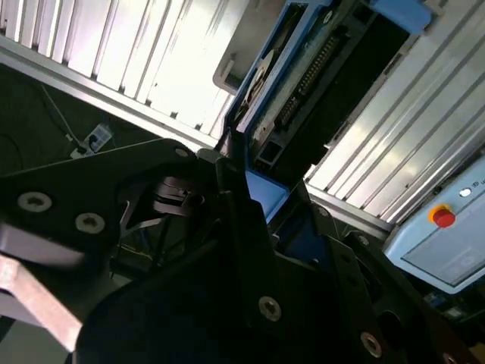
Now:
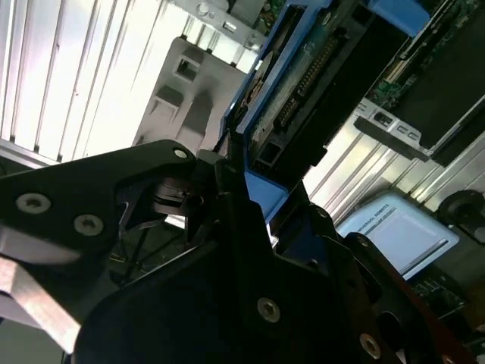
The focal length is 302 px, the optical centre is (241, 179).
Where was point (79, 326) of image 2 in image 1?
on the gripper
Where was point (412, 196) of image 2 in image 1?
out of view
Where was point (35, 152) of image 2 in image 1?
[93, 79]
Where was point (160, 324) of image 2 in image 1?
on the gripper
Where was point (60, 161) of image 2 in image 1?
[121, 93]
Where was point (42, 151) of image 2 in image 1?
[101, 80]
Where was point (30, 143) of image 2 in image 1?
[87, 67]
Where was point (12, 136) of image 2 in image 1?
[65, 60]
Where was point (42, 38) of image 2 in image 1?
out of view
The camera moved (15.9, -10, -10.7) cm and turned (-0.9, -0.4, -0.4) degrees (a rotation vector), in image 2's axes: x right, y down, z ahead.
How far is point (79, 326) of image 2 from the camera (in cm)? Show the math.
In image 1: it moves with the camera, so can't triangulate
Depth ≈ 6.0 cm
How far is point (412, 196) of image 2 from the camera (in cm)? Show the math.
In image 1: out of view, so can't triangulate
Depth ≈ 56.8 cm
